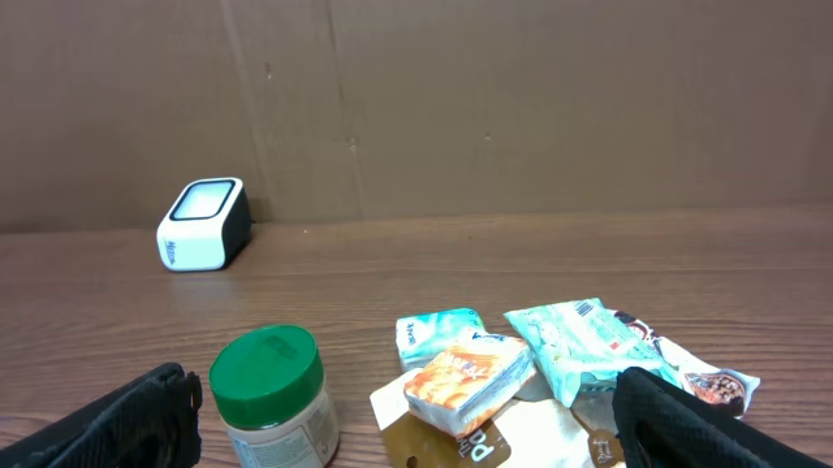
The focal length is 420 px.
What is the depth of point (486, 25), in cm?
51.9
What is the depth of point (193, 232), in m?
0.53
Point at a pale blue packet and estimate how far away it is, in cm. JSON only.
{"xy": [430, 332], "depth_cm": 35.2}
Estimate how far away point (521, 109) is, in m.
0.56
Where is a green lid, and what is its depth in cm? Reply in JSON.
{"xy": [267, 369], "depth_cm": 25.0}
